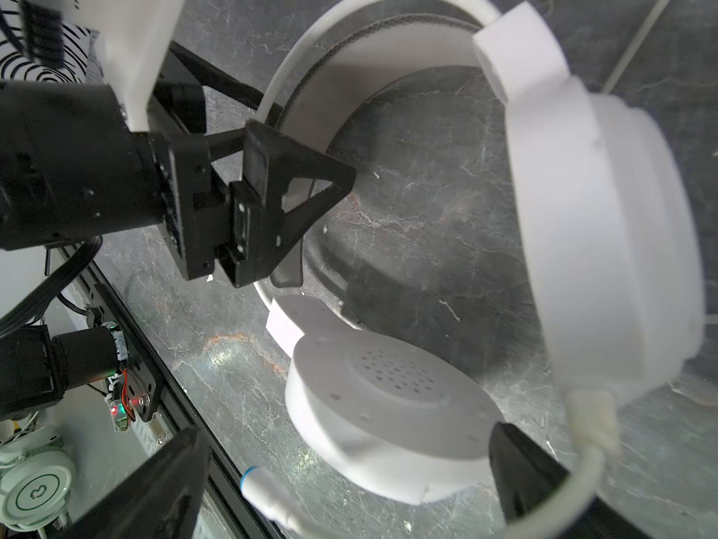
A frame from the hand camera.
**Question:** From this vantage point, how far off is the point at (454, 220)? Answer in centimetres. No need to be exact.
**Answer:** around 17cm

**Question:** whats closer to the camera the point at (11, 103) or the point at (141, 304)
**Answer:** the point at (11, 103)

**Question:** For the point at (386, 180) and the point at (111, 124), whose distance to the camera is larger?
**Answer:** the point at (386, 180)

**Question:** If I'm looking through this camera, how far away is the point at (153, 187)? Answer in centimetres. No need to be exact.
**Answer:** around 13cm

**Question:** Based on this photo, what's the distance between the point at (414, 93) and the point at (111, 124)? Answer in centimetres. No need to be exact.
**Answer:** around 15cm

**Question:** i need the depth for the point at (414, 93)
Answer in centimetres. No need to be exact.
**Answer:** around 18cm

